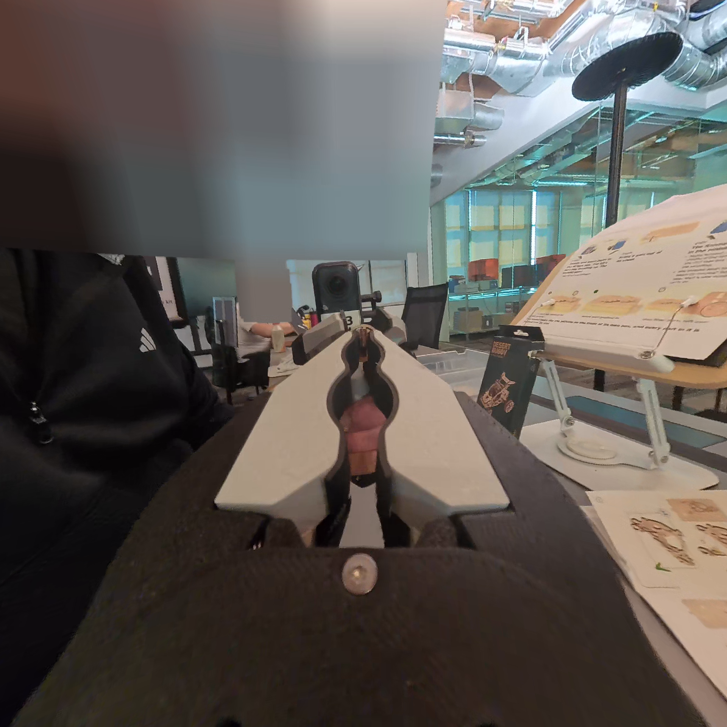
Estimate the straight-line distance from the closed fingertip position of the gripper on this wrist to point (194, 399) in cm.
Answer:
31.7

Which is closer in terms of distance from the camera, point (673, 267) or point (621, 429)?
point (673, 267)

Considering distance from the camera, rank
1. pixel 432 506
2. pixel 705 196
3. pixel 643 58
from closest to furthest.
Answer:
1. pixel 432 506
2. pixel 705 196
3. pixel 643 58

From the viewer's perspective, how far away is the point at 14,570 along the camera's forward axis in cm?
15.7

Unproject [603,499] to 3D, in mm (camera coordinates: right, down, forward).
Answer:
(247, 140, 314)

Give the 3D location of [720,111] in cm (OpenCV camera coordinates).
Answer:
(346.6, -244.1, 295.9)

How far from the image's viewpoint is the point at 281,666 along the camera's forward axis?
0.04 m

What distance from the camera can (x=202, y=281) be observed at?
348.9 cm

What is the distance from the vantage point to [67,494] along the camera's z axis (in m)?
0.18

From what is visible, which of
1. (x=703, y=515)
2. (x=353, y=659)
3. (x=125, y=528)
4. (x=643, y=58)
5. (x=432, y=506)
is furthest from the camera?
(x=643, y=58)

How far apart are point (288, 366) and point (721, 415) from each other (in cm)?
232.2

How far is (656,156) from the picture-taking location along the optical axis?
12.336ft

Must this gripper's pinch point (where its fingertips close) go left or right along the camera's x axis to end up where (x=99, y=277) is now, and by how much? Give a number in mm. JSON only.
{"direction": "left", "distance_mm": 217}

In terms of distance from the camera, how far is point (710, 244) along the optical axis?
36.8 cm

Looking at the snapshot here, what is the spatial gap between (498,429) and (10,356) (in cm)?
27.4

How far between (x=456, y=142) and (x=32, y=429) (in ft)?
15.59

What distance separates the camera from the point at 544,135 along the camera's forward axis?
3.16 m

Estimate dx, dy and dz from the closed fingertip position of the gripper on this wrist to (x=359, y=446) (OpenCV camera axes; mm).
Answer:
(-4, 78, 80)

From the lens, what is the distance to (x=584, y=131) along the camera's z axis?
12.337 ft

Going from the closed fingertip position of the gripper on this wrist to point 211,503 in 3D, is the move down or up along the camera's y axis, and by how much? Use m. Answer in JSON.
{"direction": "down", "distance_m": 0.044}

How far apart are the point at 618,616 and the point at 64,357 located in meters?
0.32

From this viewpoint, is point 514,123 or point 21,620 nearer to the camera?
point 21,620

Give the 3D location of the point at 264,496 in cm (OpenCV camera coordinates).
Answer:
(-2.1, 2.8, 6.5)

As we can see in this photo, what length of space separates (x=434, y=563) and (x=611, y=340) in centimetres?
46.0

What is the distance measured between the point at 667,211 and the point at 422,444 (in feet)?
2.25

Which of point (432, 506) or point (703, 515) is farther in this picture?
point (703, 515)

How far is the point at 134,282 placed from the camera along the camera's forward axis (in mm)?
302
